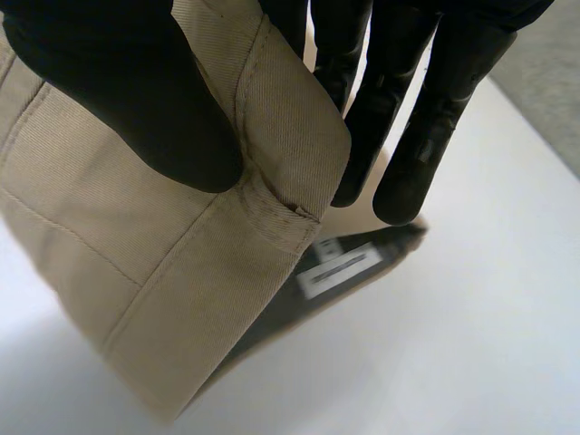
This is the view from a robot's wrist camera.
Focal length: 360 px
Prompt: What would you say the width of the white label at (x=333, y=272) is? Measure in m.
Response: around 0.017 meters

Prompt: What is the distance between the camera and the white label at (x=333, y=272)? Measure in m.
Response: around 0.246 meters

